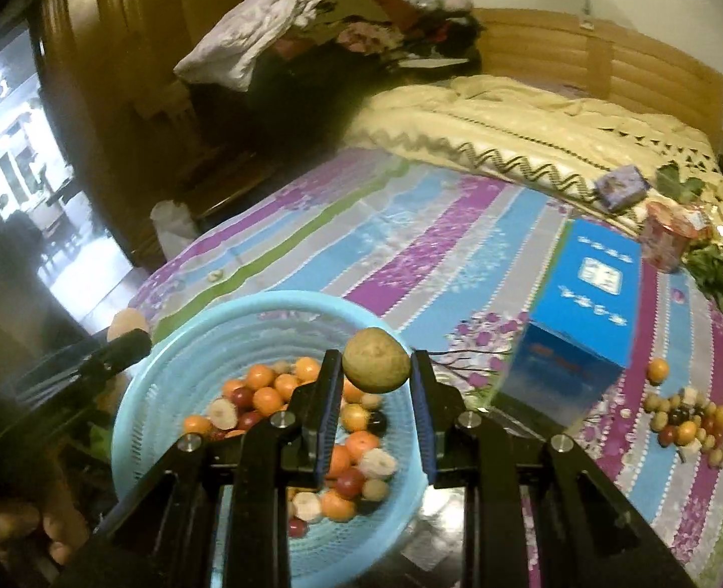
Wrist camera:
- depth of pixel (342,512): 9.8 inches
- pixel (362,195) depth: 27.6 inches
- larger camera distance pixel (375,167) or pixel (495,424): pixel (375,167)
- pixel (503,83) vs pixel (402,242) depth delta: 15.8 inches
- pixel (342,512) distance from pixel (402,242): 18.2 inches
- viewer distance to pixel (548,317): 7.3 inches
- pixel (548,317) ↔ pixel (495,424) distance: 5.8 inches
